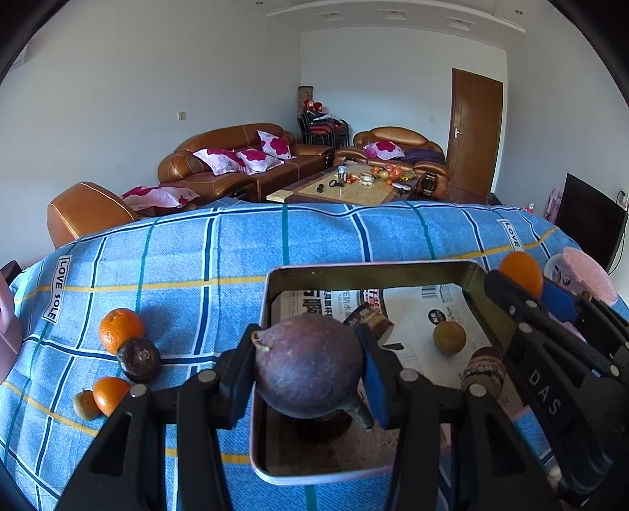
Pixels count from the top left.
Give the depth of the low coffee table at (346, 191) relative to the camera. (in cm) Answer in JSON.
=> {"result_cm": 147.9}
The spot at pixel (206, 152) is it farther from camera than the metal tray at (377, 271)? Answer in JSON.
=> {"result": true}
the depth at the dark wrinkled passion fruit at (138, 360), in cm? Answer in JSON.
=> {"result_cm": 14.1}
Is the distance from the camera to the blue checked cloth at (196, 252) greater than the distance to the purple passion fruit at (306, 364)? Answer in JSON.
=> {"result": true}
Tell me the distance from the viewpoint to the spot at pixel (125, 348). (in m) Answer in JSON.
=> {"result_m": 0.140}
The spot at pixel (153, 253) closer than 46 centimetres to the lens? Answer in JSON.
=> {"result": true}
